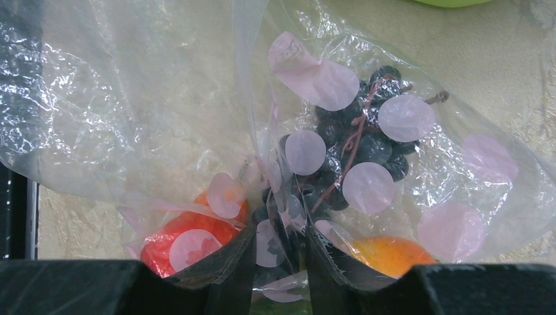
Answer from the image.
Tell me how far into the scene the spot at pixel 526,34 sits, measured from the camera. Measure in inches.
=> About 7.8 in
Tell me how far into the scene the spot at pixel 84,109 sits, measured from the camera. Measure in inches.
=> About 7.9 in
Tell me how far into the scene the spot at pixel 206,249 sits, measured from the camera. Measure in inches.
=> About 5.3 in
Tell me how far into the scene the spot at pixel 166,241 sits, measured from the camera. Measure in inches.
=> About 5.4 in
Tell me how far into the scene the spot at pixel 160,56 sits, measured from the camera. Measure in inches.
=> About 8.1 in
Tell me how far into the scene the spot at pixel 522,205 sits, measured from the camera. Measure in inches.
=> About 7.1 in
